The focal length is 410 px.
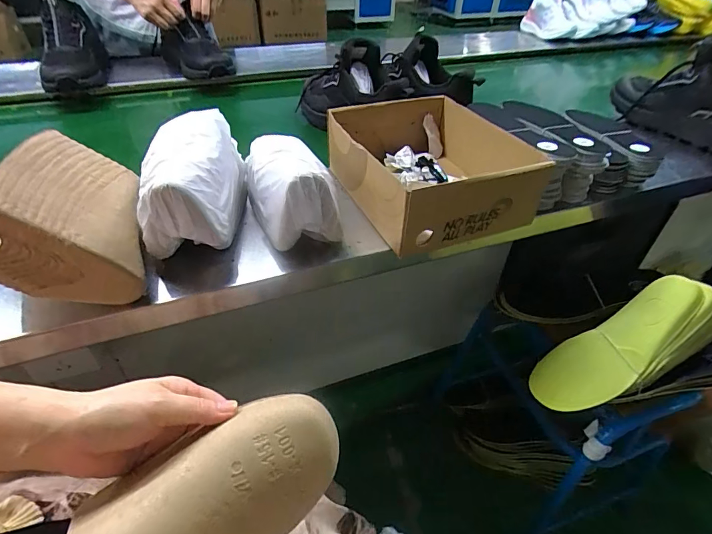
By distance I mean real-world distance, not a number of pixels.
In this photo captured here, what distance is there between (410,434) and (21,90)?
4.136 ft

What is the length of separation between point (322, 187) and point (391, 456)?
829 mm

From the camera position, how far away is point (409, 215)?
47.6 cm

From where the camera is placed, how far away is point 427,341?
0.98 meters

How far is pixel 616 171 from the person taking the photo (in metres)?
0.62

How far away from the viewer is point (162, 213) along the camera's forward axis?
0.42 m

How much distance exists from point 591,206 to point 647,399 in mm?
307

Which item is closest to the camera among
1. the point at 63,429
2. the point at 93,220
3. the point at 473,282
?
the point at 63,429

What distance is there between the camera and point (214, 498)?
0.917 ft

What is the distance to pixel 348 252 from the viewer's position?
20.95 inches

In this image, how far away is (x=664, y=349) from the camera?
597mm

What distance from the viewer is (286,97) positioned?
3.214 feet

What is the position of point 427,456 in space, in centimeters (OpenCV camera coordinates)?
(17.9, 47.9, 102.4)

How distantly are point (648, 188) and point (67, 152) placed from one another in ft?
2.64

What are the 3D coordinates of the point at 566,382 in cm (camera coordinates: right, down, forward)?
(31.1, 17.0, 60.1)

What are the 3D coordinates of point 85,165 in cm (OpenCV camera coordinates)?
(-30.2, -11.4, 45.4)

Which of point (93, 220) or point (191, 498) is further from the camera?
point (93, 220)

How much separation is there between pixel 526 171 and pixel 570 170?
0.397 ft

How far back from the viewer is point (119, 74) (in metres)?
1.16

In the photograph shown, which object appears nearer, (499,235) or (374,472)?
(499,235)

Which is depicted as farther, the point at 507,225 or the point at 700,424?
the point at 700,424

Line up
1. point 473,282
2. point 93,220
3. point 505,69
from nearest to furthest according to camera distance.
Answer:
1. point 93,220
2. point 473,282
3. point 505,69

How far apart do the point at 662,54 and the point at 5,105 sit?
203.7cm
